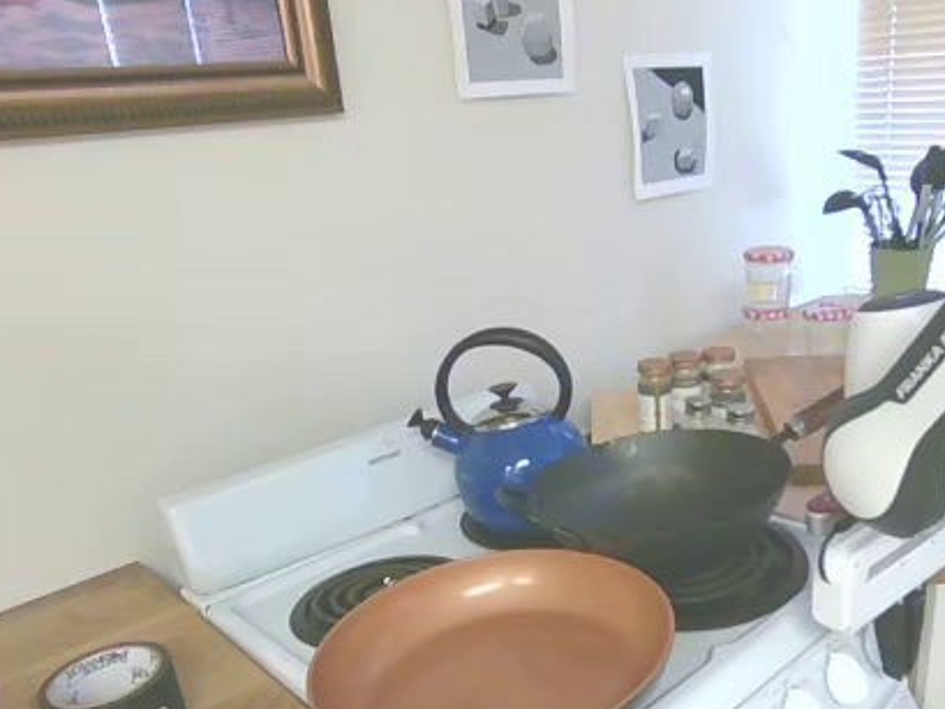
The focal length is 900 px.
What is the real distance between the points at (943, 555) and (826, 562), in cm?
14.7
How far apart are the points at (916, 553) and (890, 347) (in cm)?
19.3
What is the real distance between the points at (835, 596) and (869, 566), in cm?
3.9
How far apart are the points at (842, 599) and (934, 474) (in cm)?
18.6
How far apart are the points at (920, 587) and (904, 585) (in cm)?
4.1
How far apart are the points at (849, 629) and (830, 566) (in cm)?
5.6
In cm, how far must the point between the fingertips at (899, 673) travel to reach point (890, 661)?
2.1
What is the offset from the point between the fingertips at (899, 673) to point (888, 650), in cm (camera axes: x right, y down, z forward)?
-1.6, -2.5, -1.8
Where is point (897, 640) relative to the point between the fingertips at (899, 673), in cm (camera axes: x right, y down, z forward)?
-1.4, -3.6, -3.5
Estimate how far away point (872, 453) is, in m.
0.571
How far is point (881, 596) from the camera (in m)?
0.735
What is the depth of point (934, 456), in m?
0.541
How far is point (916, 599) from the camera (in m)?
0.785
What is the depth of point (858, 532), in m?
0.717
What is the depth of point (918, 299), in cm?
66.0
